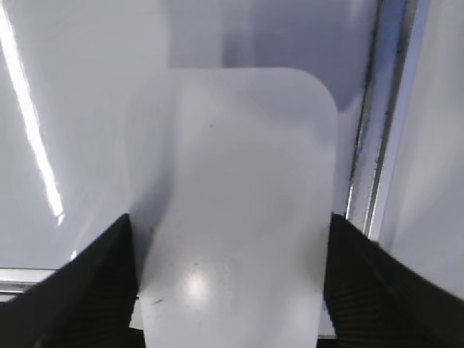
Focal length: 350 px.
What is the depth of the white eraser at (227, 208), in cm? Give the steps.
Actual size ~ 5.9 cm
Opposite edges: (130, 208), (331, 208)
Size in pixels = 331 - 130 = 201 px
Depth = focal length * actual size / size in pixels = 350 * 5.9 / 201 = 10.3 cm
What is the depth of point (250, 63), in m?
0.15
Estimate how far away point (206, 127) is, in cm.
9.8
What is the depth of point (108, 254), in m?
0.09
